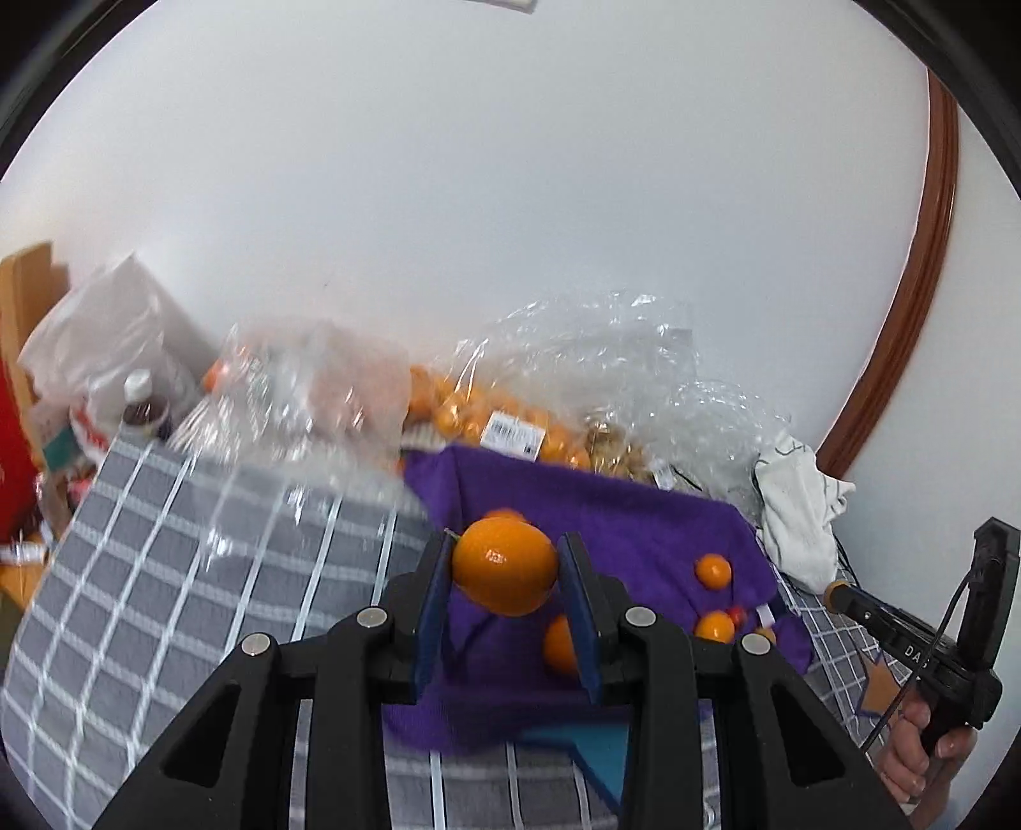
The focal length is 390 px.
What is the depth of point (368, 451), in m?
0.31
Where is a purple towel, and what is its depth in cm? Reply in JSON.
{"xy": [466, 698], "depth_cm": 16.3}
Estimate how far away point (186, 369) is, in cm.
37.0
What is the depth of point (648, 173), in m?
0.34
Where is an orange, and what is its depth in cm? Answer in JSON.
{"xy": [505, 560], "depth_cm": 10.4}
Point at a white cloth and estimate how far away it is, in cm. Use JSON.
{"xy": [803, 500], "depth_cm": 38.1}
